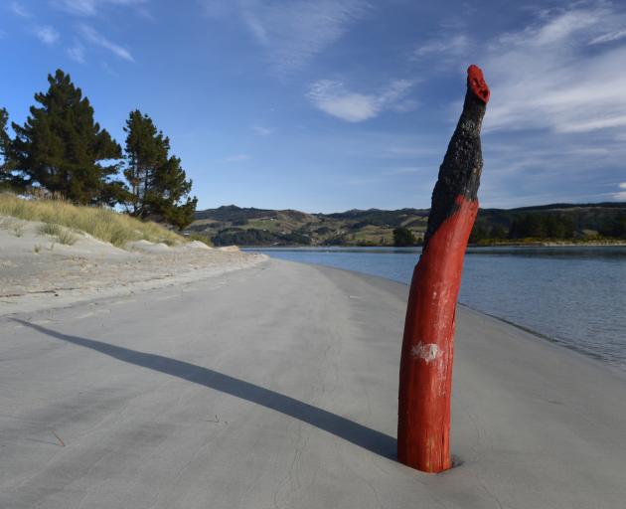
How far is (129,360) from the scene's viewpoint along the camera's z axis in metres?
3.04

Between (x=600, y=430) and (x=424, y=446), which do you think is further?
(x=600, y=430)

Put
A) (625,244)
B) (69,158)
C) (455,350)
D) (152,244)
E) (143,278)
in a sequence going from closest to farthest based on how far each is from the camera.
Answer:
(455,350) < (143,278) < (152,244) < (69,158) < (625,244)

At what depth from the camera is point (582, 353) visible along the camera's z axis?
4848 millimetres

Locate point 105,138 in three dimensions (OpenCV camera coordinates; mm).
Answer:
(-14574, -8143, 27766)

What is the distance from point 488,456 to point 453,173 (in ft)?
4.62

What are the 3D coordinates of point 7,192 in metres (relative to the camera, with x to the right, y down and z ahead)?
(-12.28, -2.50, 15.87)

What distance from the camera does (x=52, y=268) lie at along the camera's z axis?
8.17 metres

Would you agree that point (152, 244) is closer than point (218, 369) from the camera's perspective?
No

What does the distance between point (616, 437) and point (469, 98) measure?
212cm

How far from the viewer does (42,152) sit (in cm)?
2312

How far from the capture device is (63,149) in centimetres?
2398

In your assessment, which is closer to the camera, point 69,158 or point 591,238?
point 69,158

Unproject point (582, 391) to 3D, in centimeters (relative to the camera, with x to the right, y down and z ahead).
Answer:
(221, 112, 324)

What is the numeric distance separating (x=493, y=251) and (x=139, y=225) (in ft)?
141

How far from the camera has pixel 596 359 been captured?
4562 millimetres

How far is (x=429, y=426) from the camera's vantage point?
176cm

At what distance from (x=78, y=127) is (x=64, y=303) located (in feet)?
87.3

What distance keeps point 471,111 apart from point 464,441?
171cm

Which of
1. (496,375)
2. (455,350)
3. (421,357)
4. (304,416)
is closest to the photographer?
(421,357)

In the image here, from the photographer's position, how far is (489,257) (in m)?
31.8

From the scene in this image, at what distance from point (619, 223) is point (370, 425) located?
8691 centimetres

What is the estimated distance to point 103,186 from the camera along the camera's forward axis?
1081 inches
